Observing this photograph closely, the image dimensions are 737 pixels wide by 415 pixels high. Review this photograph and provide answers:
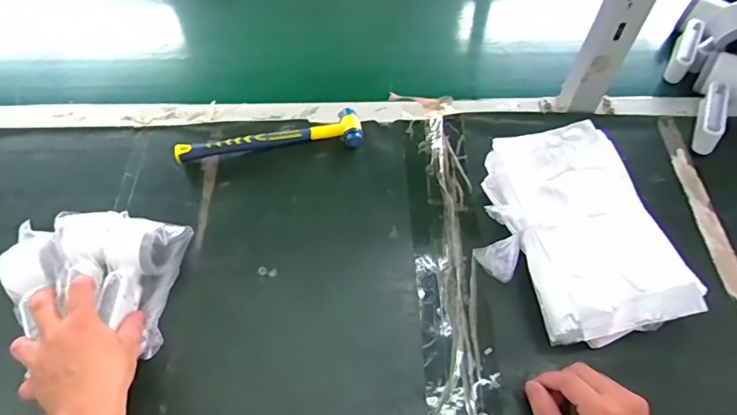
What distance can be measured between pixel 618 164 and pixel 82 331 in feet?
1.902

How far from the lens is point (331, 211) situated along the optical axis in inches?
22.76

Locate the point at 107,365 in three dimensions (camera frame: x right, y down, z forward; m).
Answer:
(-0.229, 0.139, 0.411)

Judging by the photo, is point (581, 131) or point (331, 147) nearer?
point (581, 131)

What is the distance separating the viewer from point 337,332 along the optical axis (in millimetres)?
513

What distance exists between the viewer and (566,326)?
0.466 meters

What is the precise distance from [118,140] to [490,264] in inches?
20.50

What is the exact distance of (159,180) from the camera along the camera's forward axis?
0.606 m

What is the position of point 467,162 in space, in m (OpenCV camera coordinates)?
(0.129, -0.059, 0.612)

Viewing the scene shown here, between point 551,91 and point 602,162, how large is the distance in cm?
21.1

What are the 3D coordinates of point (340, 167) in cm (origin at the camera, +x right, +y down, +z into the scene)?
(-3.6, -5.1, 60.4)

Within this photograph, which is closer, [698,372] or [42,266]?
[42,266]

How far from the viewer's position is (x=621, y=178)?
527mm

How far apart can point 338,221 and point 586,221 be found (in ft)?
0.920

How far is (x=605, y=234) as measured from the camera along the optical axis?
1.626 feet

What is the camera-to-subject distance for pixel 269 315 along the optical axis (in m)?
0.520

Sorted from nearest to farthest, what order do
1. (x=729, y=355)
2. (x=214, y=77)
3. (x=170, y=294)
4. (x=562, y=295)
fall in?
(x=562, y=295)
(x=170, y=294)
(x=729, y=355)
(x=214, y=77)

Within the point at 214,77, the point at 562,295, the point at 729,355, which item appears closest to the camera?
the point at 562,295

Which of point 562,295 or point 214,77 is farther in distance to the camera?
point 214,77

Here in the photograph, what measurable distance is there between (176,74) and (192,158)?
225 millimetres

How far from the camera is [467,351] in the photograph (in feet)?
1.605

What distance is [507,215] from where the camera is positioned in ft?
1.693

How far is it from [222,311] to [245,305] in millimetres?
25
